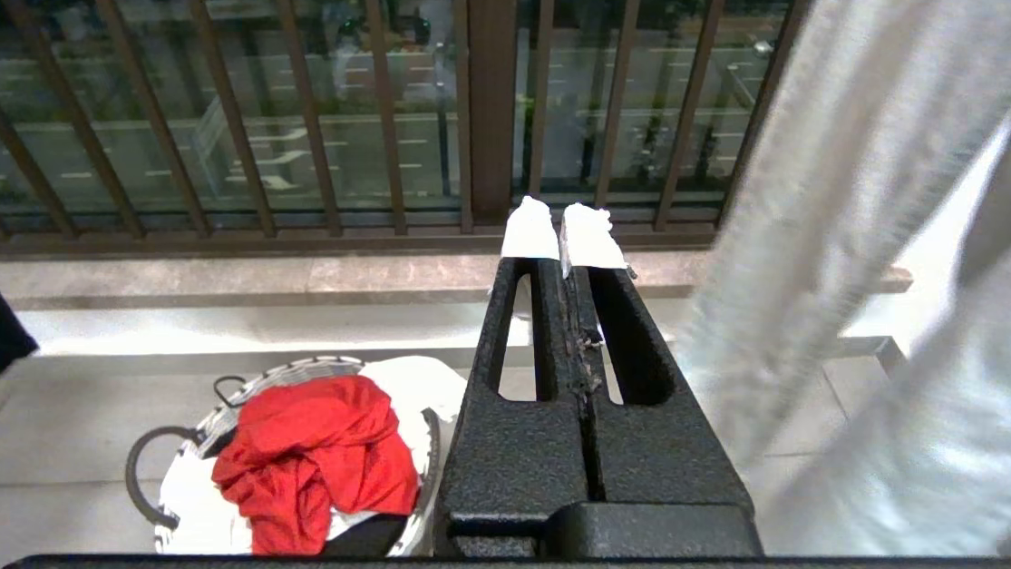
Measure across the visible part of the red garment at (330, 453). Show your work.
Real span ≈ 21.8 cm
Opposite edges: (228, 498), (397, 425)
Span in pixels = √((397 - 228)² + (498 - 425)²) = 184 px
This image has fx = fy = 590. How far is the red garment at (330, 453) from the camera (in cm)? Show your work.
Depth = focal length × real span / span in pixels = 590 × 21.8 / 184 = 69.9 cm
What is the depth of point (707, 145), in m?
1.03
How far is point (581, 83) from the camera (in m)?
0.94
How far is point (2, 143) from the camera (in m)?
1.00
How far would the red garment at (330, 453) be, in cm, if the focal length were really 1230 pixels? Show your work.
Depth = focal length × real span / span in pixels = 1230 × 21.8 / 184 = 145.7 cm
